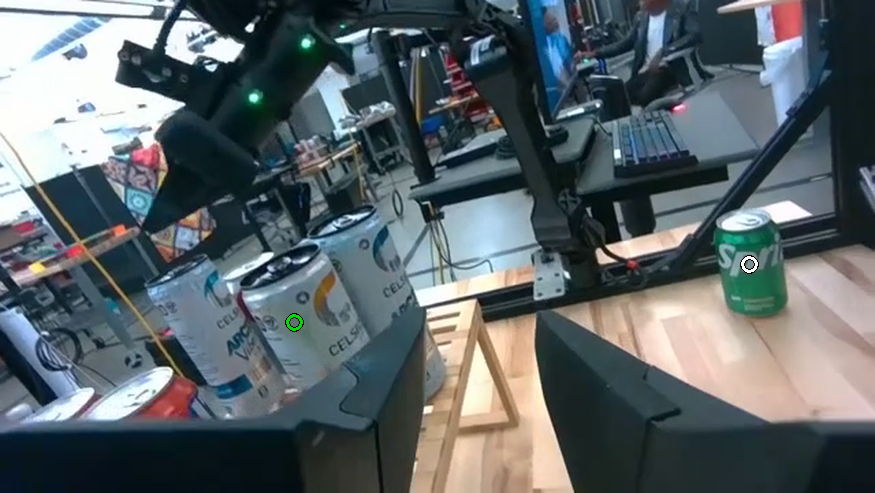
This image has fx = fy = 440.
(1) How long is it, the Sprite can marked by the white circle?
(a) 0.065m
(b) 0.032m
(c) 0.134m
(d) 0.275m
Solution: (c) 0.134m
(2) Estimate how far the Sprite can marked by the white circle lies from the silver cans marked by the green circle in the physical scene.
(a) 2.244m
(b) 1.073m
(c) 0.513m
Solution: (c) 0.513m
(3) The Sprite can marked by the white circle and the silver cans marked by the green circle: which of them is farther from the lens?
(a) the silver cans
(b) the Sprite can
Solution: (b) the Sprite can
